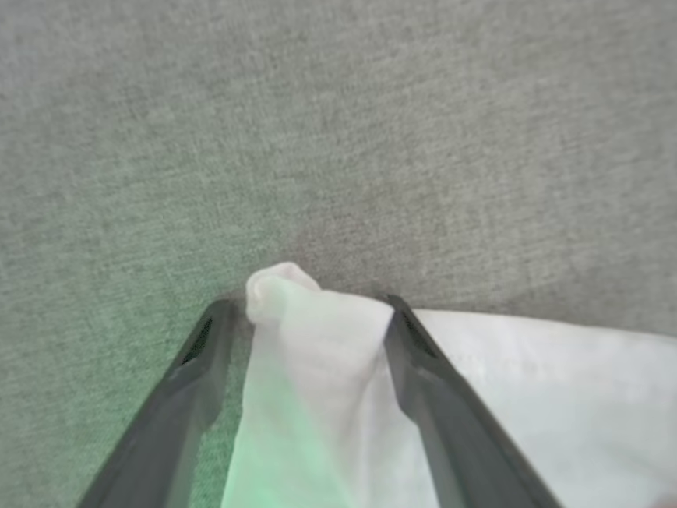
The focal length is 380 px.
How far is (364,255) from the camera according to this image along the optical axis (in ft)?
0.351

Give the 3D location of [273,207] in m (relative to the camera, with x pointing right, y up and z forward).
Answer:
(-0.018, 0.013, 0.105)

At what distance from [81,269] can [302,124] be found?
7.5 cm

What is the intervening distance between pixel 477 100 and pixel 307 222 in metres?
0.056

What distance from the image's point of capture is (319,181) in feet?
0.343

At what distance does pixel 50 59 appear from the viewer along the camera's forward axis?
0.325ft

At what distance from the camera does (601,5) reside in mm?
105

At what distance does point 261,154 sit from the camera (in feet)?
0.340

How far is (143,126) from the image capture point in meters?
0.101

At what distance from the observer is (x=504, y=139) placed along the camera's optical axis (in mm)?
106

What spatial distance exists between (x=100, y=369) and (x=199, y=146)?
71mm

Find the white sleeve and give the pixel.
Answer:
(319, 369)

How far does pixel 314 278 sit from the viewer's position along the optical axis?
107 millimetres

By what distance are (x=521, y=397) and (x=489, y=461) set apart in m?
0.057

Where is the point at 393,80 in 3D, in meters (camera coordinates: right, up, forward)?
(0.015, 0.046, 0.104)
